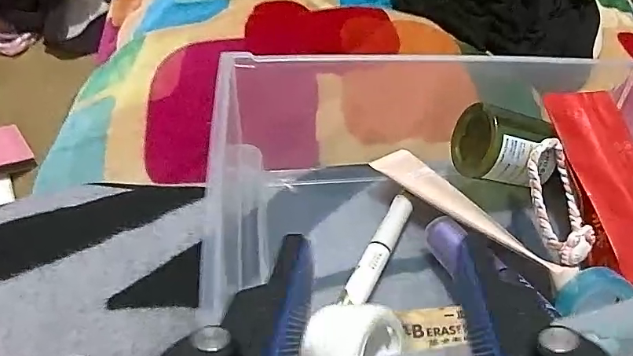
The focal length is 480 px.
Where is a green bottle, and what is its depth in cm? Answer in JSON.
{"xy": [493, 141], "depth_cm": 24.0}
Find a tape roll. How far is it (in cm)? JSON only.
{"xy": [345, 333], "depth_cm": 15.6}
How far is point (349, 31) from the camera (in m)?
0.48
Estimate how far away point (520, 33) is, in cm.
63.2
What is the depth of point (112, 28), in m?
0.60
